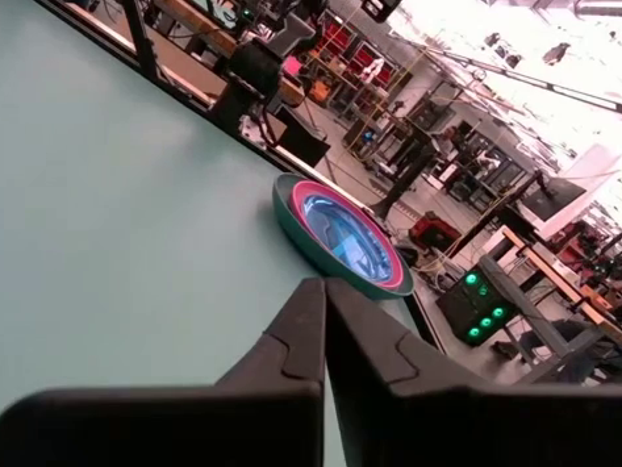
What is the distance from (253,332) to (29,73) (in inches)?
14.66

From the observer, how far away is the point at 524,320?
384.8cm

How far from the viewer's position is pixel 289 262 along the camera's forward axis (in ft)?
1.67

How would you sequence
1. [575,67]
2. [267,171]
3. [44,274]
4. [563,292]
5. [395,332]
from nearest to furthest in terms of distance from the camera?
[395,332] < [44,274] < [267,171] < [563,292] < [575,67]

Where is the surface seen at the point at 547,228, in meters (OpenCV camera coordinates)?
(1.926, -0.043, 3.657)

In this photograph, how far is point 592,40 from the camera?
4.67 metres

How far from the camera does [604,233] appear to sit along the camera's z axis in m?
4.09

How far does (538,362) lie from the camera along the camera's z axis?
11.834 feet

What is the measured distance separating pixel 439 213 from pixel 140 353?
203.99 inches

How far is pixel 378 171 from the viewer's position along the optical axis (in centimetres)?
531.4

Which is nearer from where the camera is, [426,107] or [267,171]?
[267,171]

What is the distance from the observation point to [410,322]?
2.033ft

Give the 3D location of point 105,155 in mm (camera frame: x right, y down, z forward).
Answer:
(-209, -79, 417)

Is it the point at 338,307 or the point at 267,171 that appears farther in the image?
the point at 267,171

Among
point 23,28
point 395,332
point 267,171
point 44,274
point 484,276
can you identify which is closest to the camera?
point 395,332

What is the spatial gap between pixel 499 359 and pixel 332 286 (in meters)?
4.32

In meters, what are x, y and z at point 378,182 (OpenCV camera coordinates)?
(0.806, -0.628, 5.324)

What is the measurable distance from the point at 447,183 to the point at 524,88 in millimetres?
1330

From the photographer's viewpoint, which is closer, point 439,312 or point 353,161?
point 439,312

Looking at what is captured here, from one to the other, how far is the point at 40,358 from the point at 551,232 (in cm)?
402.9

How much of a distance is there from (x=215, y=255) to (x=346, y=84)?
5.14 m

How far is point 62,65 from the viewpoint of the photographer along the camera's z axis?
1.647 feet

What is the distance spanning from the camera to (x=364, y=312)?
0.278 ft
